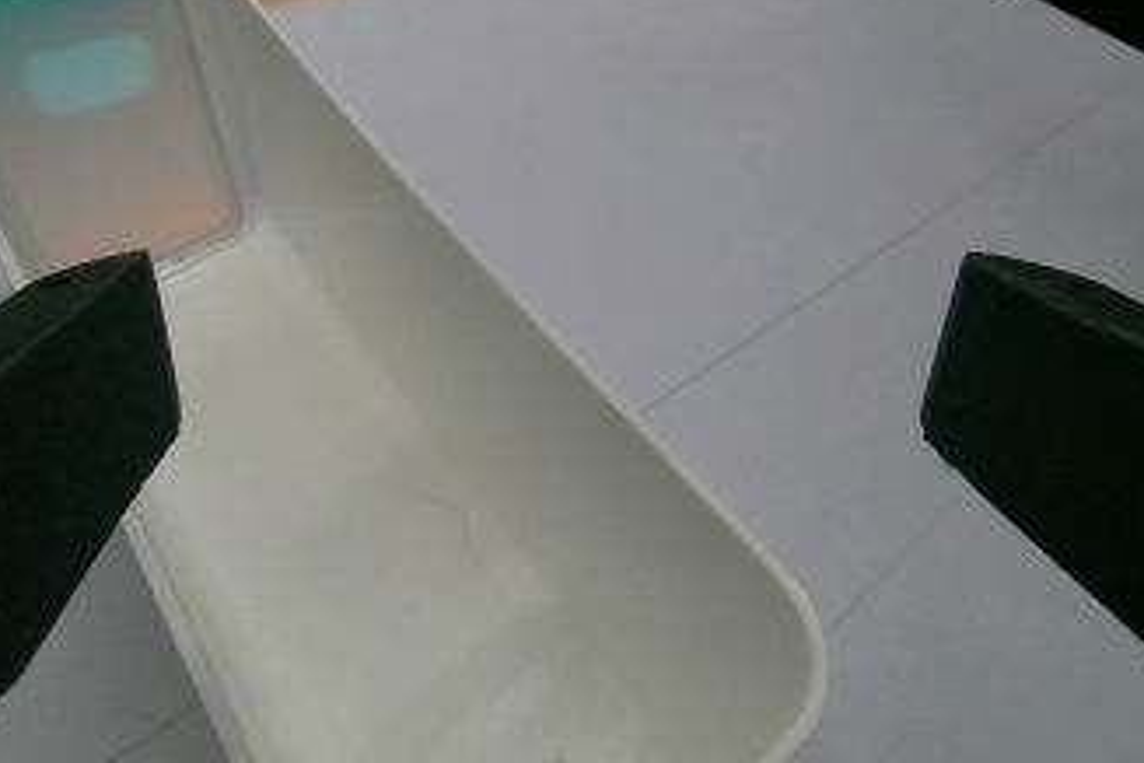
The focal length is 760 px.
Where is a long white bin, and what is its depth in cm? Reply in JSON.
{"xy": [460, 502], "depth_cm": 24.4}
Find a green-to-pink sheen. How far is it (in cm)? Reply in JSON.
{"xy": [75, 99], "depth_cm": 25.3}
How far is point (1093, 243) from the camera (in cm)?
37.7
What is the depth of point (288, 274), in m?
0.292
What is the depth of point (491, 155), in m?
0.356
